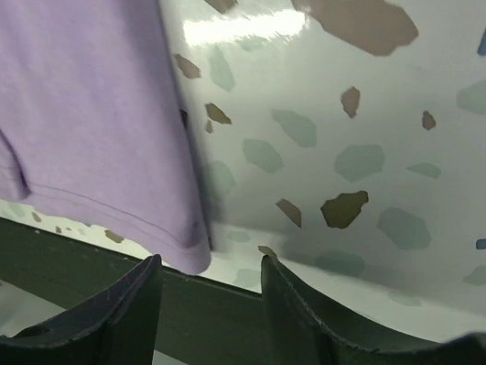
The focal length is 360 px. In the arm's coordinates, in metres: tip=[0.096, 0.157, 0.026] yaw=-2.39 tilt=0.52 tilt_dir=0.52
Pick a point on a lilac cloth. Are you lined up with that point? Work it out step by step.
Lilac cloth: pixel (48, 84)
Spot straight below the gripper: (230, 232)
Error right in the picture ≈ -0.089 m
Error up in the picture ≈ 0.051 m
Picture right, in the arm's axes = (cos(yaw), sin(yaw)) = (cos(-2.39), sin(-2.39)) = (-0.731, -0.683)
Picture up, in the arm's axes = (-sin(yaw), cos(yaw)) = (0.683, -0.731)
Move = error right × picture right + error up × picture up = -0.089 × (-0.731, -0.683) + 0.051 × (0.683, -0.731) = (0.100, 0.024) m
Target = tip + move = (0.096, 0.157) + (0.100, 0.024) = (0.196, 0.181) m
Length of the move = √(0.100² + 0.024²) = 0.103 m
Lined up (within 0.02 m)? 0.103 ≥ 0.02, so no
